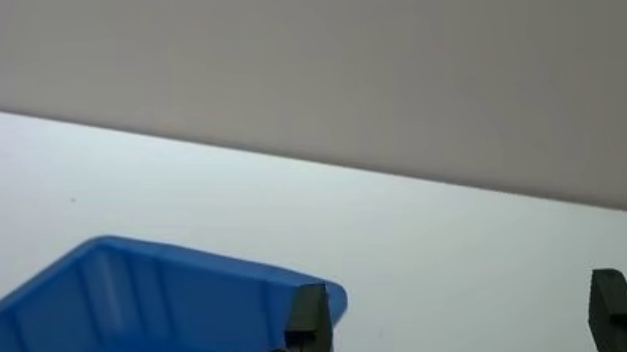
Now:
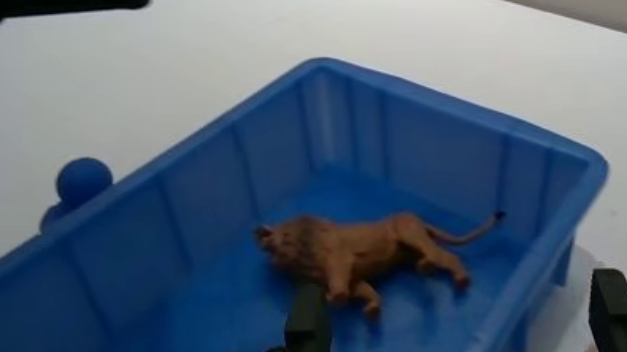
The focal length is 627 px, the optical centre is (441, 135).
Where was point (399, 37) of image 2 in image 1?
[194, 202]
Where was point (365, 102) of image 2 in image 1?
[144, 271]
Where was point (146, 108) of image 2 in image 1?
out of view
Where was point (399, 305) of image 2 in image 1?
out of view
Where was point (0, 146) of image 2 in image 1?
out of view
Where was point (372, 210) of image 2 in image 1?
out of view
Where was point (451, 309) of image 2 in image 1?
out of view
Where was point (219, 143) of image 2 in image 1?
out of view
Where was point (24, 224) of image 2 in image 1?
out of view
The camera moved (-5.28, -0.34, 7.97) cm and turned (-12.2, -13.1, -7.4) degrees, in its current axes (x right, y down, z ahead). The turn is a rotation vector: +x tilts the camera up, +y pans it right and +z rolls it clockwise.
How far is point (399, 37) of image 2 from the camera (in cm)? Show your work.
Match in image 1: (194, 202)
Lens distortion: small
With the camera's turn undone = (194, 202) rotated by (12.2, 13.1, 7.4) degrees = (350, 46)
Parallax in x = 350 - 399 = -49 px
Pixels from centre = 350 - 441 = -91 px
Depth = (focal length * move right - pixels from centre * move ahead) / parallax = (627 * (-5.28) - (-91) * 7.97) / (-49) = (-3310.56 - (-725.27)) / (-49) = -2585.29 / (-49) = 52.8 cm
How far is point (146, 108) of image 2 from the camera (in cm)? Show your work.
Match in image 1: out of view, so can't triangulate
Estimated depth ≈ 44.8 cm
